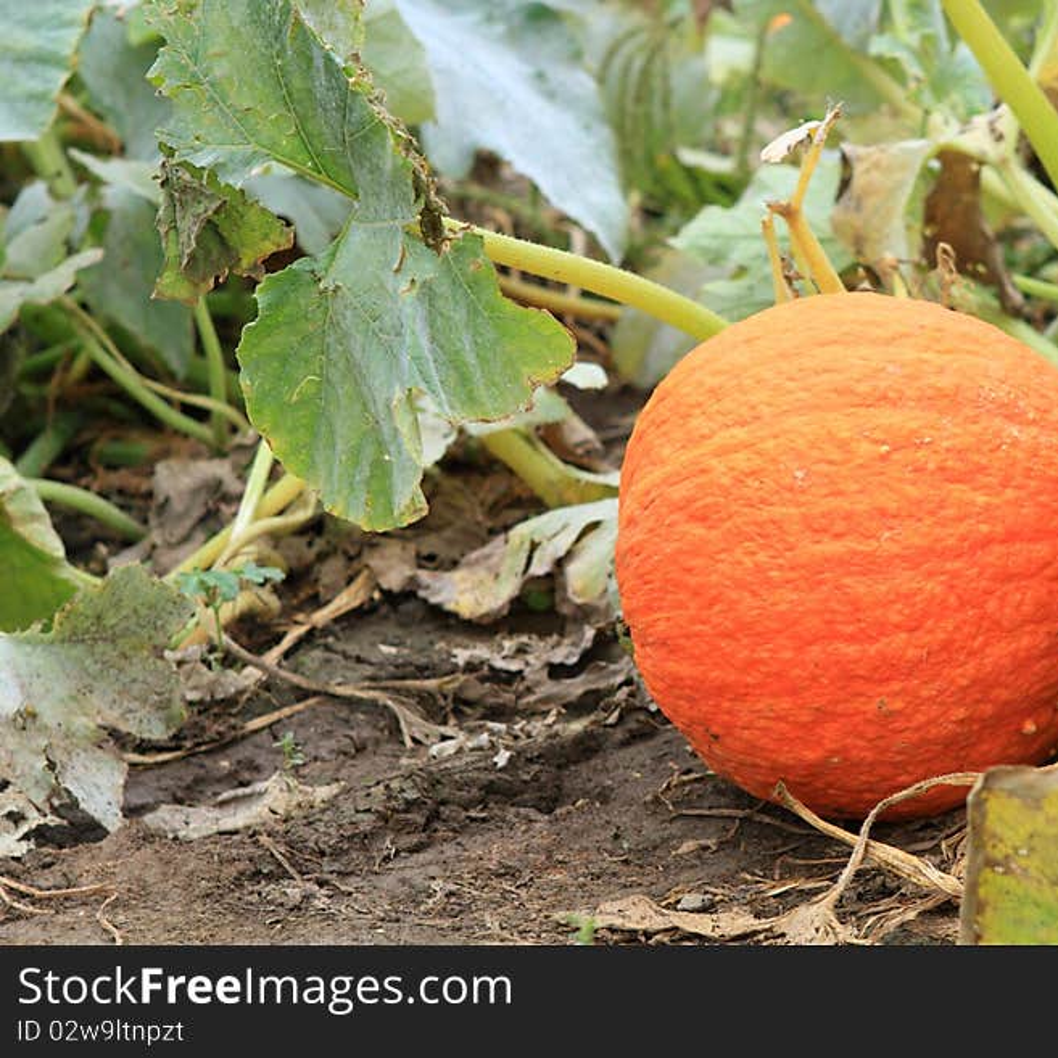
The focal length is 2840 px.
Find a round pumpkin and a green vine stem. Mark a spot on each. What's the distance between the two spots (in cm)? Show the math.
Round pumpkin: at (867, 549), depth ≈ 125.8 cm
Green vine stem: at (599, 282), depth ≈ 137.4 cm
Gap in the image plane ≈ 17.8 cm
Depth gap = 137.4 - 125.8 = 11.6 cm
Straight-line distance = √(gap in the image plane² + depth gap²) = √(17.8² + 11.6²) = 21.2 cm
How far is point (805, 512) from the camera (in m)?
1.265
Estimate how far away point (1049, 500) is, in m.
1.278
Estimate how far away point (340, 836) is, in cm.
137.1
